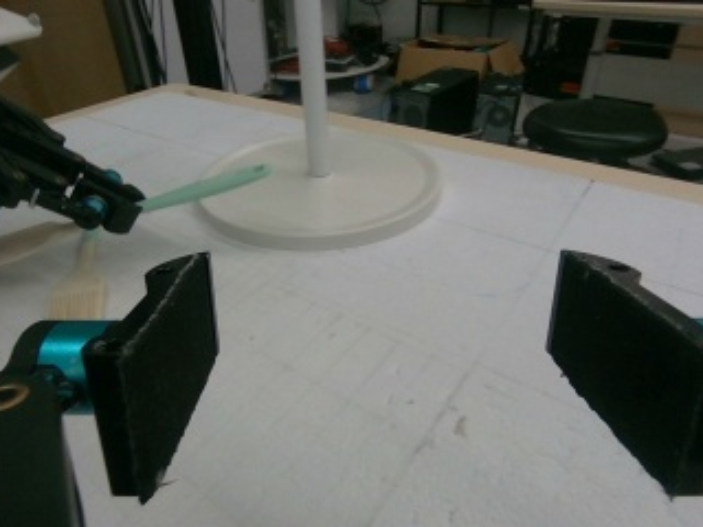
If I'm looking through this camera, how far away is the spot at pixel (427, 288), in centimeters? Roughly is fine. Depth: 30 centimeters.
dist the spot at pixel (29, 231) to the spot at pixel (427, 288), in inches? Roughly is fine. approx 11 inches
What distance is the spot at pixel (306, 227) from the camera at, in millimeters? It's about 337 millimeters away.
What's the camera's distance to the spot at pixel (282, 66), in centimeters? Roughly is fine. Roughly 289 centimeters from the viewpoint.
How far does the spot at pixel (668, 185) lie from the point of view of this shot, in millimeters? 407 millimeters or so.
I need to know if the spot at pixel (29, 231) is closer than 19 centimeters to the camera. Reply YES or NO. NO.
